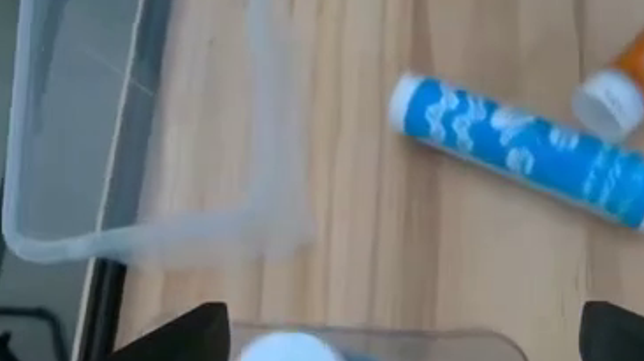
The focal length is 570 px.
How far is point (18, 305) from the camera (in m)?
1.548
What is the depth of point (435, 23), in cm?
50.4
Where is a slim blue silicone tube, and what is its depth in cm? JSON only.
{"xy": [602, 176], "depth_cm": 38.6}
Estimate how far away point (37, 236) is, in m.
0.369
